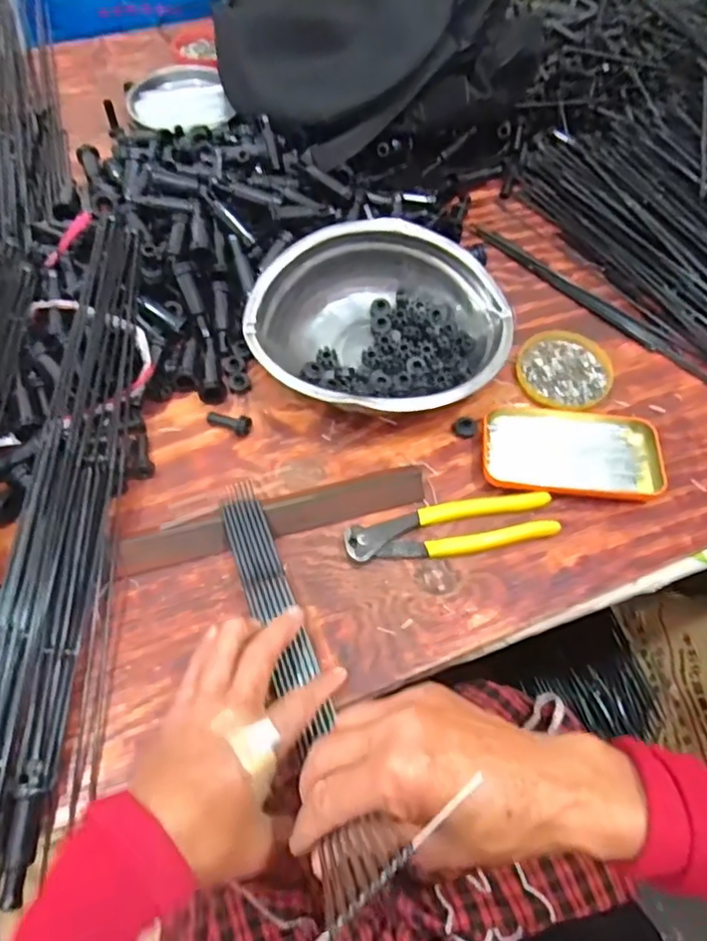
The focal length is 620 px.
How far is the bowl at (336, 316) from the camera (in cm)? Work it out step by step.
Edge pixels: (241, 318), (513, 318)
Physical size across the line of sight ≈ 23.4 cm
Apparent size = 513 - 241 = 272 px
Depth = focal length · physical size / apparent size = 620 · 23.4 / 272 = 53.3 cm
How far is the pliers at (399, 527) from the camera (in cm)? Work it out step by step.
Edge pixels: (347, 555), (557, 523)
Physical size across the line of sight ≈ 16.4 cm
Apparent size = √((557 - 347)² + (555 - 523)²) = 212 px
Depth = focal length · physical size / apparent size = 620 · 16.4 / 212 = 48.0 cm
